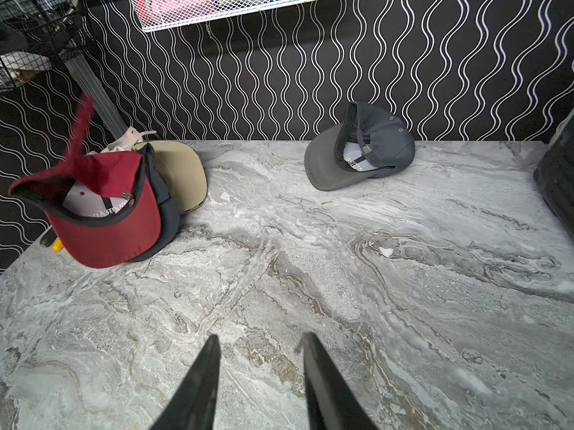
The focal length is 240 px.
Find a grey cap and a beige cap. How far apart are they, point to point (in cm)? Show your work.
Grey cap: at (371, 126), depth ≈ 55.3 cm
Beige cap: at (177, 162), depth ≈ 58.5 cm
Offset in the image plane ≈ 46.2 cm
Depth offset = 58.5 − 55.3 = 3.2 cm
Distance = √(offset in the image plane² + depth offset²) = √(46.2² + 3.2²) = 46.3 cm
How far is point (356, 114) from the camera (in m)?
0.57
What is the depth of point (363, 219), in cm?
46.1
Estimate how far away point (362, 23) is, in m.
0.48
